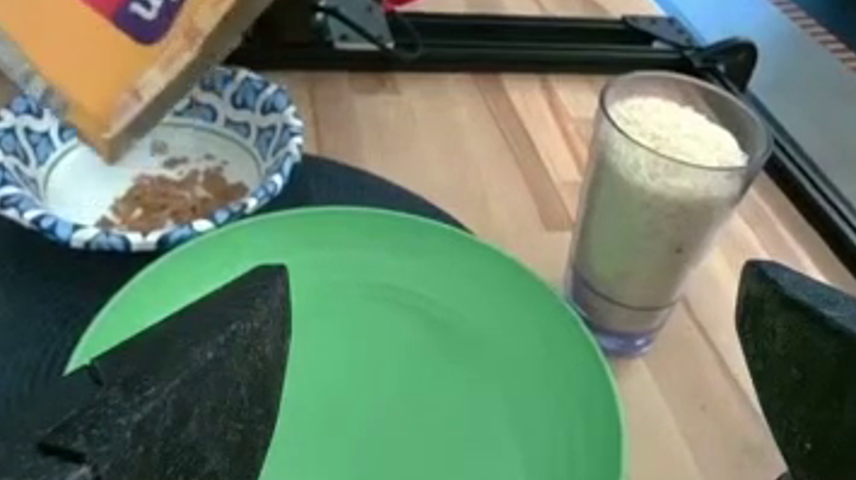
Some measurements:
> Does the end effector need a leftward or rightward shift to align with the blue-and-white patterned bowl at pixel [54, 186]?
left
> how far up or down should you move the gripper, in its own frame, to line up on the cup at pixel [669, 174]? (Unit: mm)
down: 73 millimeters
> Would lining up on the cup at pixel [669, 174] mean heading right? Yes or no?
yes
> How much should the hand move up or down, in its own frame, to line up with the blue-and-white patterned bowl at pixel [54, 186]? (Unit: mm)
down: 117 millimeters
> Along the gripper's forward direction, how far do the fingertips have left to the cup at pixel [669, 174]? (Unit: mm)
around 244 millimeters
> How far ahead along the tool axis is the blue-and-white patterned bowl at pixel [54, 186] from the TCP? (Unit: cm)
around 34.0 centimeters
